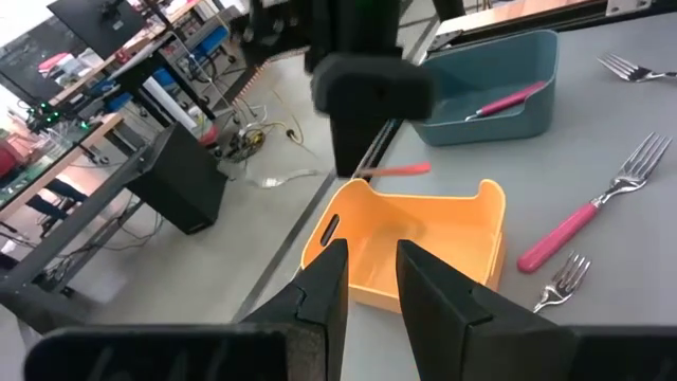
### distance gripper fingertips→the fork at (628,181)? A rough figure will do.
37 cm

### What is the separation between the fingertips and the orange bin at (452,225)? A rough figure will do.
32 cm

